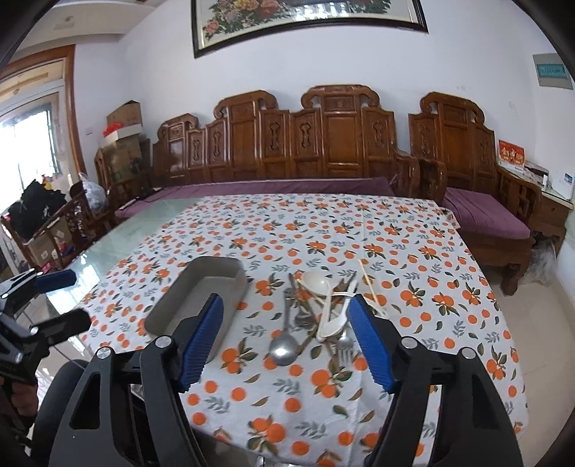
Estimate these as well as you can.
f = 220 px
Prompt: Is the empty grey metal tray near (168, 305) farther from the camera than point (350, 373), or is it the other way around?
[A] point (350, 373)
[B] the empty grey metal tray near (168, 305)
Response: B

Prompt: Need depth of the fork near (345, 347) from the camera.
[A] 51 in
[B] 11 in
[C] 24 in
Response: B

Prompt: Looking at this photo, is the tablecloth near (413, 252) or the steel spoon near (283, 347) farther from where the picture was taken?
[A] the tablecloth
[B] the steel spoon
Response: A

